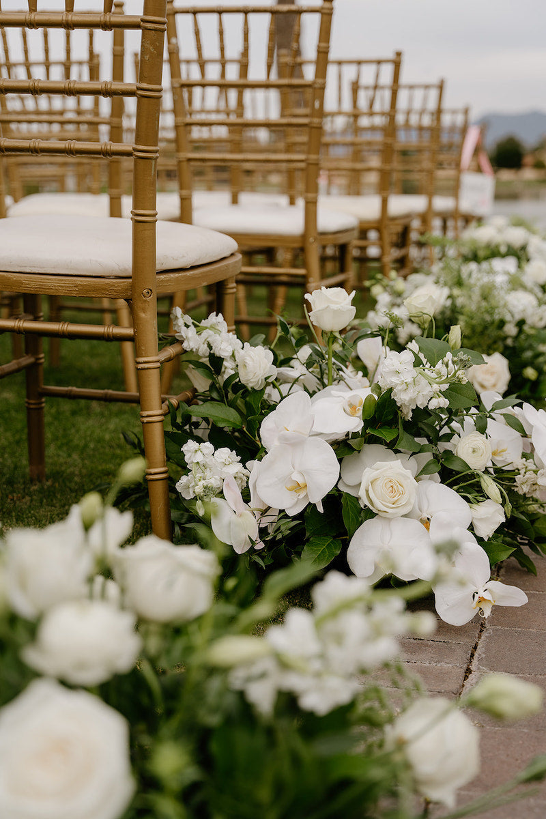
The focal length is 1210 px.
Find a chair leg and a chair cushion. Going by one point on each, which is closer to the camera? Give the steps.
Chair leg: pixel (35, 396), depth ≈ 233.3 cm
Chair cushion: pixel (270, 218), depth ≈ 274.0 cm
Depths: 233.3 < 274.0
Closer: chair leg
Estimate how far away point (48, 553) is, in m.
1.199
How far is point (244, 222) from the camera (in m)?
2.743
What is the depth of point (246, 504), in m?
1.811
